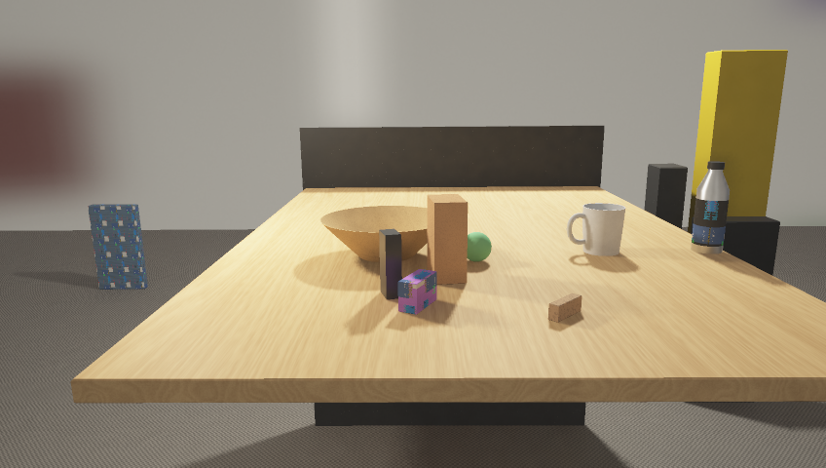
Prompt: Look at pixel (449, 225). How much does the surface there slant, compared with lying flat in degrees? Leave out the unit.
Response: 90

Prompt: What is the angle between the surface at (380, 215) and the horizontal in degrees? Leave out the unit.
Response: 46

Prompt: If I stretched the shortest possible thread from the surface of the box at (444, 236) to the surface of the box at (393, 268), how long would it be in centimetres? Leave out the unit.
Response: 6.9

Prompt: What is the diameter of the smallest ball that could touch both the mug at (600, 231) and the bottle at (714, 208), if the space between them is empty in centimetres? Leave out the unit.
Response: 14.4

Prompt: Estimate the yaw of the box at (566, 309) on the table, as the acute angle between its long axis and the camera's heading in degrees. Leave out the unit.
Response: 46

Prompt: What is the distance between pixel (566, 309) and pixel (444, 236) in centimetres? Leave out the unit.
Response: 23.7

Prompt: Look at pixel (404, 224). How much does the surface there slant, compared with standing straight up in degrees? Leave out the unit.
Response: 45

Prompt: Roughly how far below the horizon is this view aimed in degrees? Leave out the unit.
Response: 13

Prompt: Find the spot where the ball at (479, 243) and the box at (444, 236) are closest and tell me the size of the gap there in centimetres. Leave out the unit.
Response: 3.6

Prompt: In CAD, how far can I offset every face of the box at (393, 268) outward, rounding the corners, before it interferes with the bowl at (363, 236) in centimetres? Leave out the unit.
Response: 9.0

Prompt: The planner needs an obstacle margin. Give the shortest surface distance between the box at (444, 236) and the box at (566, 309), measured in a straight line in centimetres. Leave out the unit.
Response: 18.7

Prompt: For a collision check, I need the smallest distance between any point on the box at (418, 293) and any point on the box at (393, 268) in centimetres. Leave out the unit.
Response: 2.1

